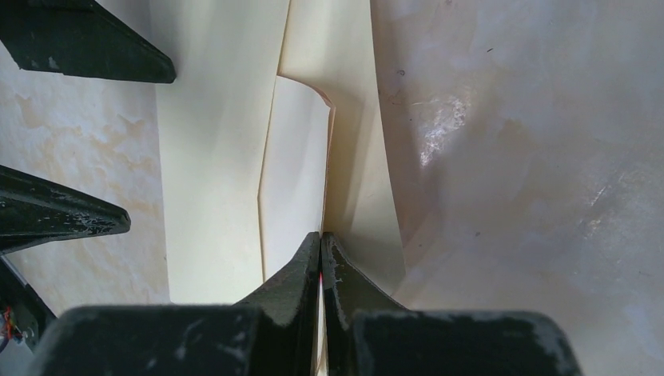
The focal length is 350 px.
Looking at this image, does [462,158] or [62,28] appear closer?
[462,158]

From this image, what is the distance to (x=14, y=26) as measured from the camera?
6.29 inches

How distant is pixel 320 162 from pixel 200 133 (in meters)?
0.08

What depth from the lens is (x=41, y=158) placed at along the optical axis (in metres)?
0.30

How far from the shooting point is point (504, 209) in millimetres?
122

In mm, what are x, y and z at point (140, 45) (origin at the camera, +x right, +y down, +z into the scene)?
(-95, -71, 170)

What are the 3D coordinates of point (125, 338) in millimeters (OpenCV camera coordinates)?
(-19, 14, 31)

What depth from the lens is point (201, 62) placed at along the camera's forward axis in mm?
175

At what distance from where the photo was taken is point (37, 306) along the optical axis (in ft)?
1.35

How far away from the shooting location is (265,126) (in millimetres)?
164

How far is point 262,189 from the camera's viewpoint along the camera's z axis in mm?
176

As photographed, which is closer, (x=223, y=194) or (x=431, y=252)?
(x=431, y=252)

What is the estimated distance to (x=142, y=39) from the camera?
0.17 metres

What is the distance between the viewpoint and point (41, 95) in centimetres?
27.1

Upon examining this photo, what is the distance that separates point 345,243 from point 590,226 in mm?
91

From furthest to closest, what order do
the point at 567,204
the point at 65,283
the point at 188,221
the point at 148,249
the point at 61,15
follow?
the point at 65,283 > the point at 148,249 > the point at 188,221 > the point at 61,15 > the point at 567,204

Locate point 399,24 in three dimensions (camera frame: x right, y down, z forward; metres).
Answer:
(0.024, -0.058, 0.124)

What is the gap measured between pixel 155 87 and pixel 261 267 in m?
0.12

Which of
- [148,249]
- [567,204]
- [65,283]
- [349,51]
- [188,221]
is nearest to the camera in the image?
[567,204]

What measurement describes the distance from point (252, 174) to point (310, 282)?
0.316ft

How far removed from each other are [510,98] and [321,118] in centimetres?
7.1

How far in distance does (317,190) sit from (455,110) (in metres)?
0.07

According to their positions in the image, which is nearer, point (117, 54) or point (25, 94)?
point (117, 54)
